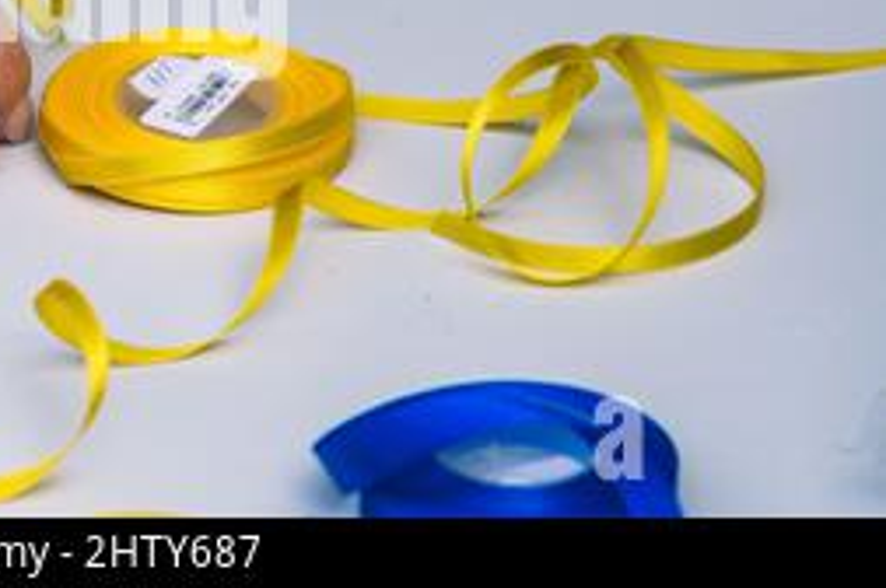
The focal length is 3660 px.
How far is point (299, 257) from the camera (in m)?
0.896
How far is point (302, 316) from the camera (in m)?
0.873
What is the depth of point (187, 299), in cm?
87.7
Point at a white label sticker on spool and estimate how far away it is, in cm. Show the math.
Position in the image: (201, 96)
Endpoints: (148, 127), (253, 68)
Apparent span = √((253 - 148)² + (127 - 68)²) = 120 px
True span ≈ 3.1 cm
Depth = focal length × true span / apparent span = 3660 × 3.1 / 120 = 94.5 cm
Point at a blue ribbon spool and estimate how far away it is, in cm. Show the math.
Position in the image: (481, 421)
Endpoints: (313, 449), (677, 463)
Apparent span = √((677 - 313)² + (463 - 449)²) = 364 px
True span ≈ 8.2 cm
Depth = focal length × true span / apparent span = 3660 × 8.2 / 364 = 82.5 cm
